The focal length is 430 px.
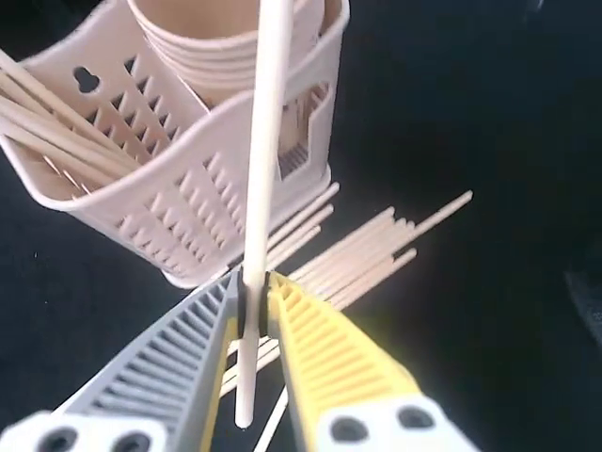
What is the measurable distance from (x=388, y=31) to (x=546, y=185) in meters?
0.196

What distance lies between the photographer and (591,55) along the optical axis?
1.226 ft

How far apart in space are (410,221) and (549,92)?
172 mm

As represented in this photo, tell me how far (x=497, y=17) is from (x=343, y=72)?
0.498ft

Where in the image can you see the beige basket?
(187,197)

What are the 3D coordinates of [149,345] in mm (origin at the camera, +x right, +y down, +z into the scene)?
(-32, 28, 96)

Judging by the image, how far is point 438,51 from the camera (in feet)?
1.275

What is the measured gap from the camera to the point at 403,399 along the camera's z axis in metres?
0.079

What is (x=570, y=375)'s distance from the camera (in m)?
0.279

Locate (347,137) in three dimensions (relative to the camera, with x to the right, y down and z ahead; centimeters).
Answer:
(4.8, -7.1, 36.2)

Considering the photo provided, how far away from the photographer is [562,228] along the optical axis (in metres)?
0.318

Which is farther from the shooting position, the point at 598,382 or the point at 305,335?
the point at 598,382

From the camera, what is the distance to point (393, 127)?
362mm

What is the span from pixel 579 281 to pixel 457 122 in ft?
0.495

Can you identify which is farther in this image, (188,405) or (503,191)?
(503,191)

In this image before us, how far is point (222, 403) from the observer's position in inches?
11.13

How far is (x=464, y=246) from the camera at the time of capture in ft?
1.042

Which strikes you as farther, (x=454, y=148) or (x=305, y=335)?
(x=454, y=148)
